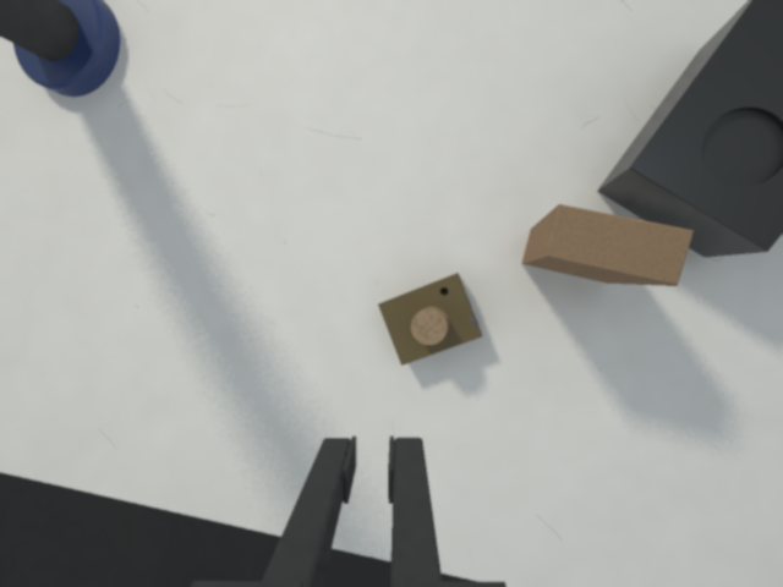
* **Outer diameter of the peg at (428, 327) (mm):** 24
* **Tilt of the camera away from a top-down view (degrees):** 11
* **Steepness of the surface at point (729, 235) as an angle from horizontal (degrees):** 88
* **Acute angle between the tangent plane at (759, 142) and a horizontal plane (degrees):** 0
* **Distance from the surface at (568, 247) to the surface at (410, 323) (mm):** 133
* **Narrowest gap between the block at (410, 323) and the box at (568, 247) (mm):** 44
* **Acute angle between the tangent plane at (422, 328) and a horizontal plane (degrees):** 0
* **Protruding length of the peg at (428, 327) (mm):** 21
